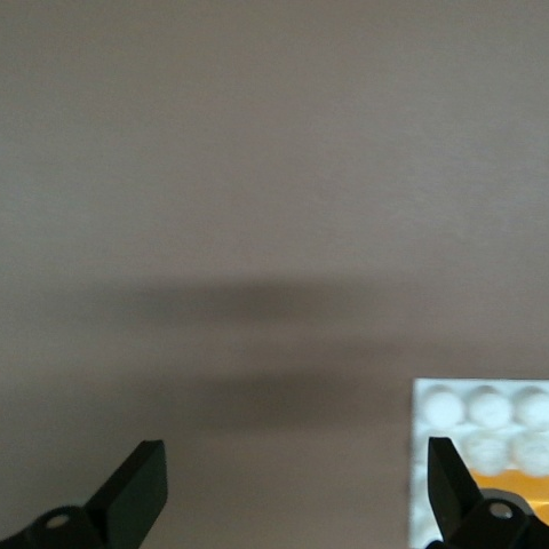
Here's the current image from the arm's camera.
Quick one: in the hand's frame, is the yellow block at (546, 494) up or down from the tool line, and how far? 89 mm down
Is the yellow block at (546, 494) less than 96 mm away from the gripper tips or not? No
